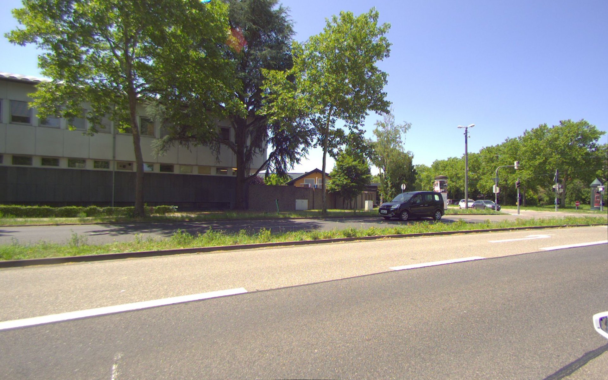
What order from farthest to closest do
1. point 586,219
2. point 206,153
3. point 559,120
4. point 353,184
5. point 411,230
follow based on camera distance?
point 559,120, point 353,184, point 206,153, point 586,219, point 411,230

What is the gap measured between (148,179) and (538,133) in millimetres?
69446

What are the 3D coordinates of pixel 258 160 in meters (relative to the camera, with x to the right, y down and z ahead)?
(-4.44, -2.89, 29.04)

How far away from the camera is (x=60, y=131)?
21807mm

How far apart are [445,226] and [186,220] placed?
11946mm

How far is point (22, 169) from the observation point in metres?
21.2

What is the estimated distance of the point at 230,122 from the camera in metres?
23.6

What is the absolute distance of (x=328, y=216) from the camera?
19.2 meters

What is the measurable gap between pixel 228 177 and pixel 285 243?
20.4 metres

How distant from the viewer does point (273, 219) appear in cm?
1712

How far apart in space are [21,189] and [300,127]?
19366 mm

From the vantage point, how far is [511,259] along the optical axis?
7.43m

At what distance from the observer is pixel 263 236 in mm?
9248

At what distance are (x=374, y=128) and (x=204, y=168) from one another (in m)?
25.7

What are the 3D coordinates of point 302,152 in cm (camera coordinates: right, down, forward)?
(-29, -302, 2457)

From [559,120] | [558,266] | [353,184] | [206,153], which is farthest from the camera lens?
[559,120]

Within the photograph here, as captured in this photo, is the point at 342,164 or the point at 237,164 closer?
the point at 237,164

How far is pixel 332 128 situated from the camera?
20416 mm

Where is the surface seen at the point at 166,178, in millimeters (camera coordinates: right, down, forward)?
(-11524, -1127, 25592)

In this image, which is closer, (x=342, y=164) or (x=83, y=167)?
(x=83, y=167)

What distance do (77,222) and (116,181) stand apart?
11367mm

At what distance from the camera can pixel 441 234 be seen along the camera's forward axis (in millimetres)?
11359

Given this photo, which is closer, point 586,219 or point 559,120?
point 586,219
